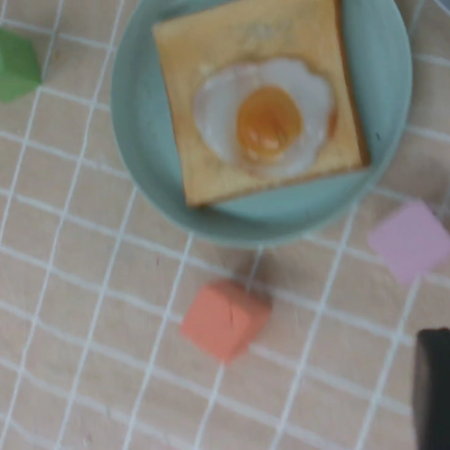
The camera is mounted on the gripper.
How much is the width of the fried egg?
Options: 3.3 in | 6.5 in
3.3 in
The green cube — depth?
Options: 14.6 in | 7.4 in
14.6 in
